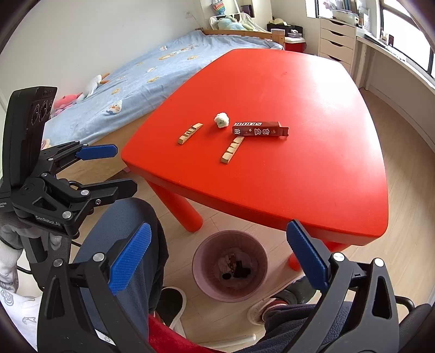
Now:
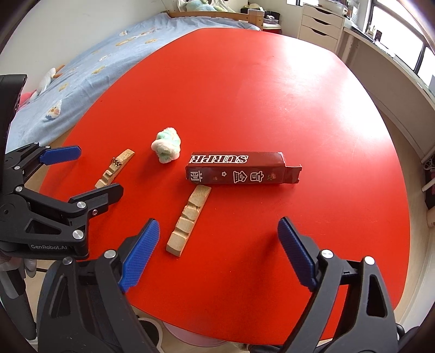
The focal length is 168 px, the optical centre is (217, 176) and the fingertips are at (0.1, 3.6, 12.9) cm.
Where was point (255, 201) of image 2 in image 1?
[265, 142]
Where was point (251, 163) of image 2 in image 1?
[263, 125]
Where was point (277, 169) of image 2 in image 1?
[276, 128]
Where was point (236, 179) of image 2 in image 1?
[256, 133]
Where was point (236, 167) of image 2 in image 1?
[255, 127]
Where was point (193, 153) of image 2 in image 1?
[236, 122]
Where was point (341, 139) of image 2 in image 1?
[323, 119]
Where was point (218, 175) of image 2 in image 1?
[247, 130]
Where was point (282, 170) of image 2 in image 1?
[278, 129]
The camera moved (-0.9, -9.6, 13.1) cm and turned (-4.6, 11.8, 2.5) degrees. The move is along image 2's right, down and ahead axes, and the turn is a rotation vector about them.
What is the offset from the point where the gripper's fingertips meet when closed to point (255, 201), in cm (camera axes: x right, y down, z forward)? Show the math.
Match in image 1: (265, 142)
Lens distortion: small
Without the rotation = (265, 142) rotated by (4.6, -11.8, -2.5) degrees = (228, 128)
Parallax in y = 128 - 201 = -73 px
Pixels from centre = 128 - 176 = -48 px
Depth = (focal length × move down - pixels from centre × move ahead) / parallax = (168 × (-9.6) - (-48) × 13.1) / (-73) = (-1612.8 - (-628.8)) / (-73) = -984 / (-73) = 13.5 cm
Right of the camera = (x - centre x) × depth / focal length = (255 - 217) × 13.5 / 168 = 3.1 cm
Down from the camera = (y - centre y) × depth / focal length = (201 - 176) × 13.5 / 168 = 2.0 cm
Offset = (right, down, depth) - fingertips = (3.1, 2.0, 13.5) - (0.1, 3.6, 12.9) = (3.0, -1.6, 0.6) cm
Between the fingers? maybe
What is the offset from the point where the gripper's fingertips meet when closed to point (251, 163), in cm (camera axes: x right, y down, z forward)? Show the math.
Match in image 1: (263, 125)
Lens distortion: too large to triangulate
Depth by eye ≈ 12.7 cm
Right of the camera = (x - centre x) × depth / focal length = (251 - 217) × 12.7 / 168 = 2.6 cm
Down from the camera = (y - centre y) × depth / focal length = (163 - 176) × 12.7 / 168 = -1.0 cm
Offset = (right, down, depth) - fingertips = (2.6, -1.0, 12.7) - (0.1, 3.6, 12.9) = (2.5, -4.6, -0.2) cm
Between the fingers? no
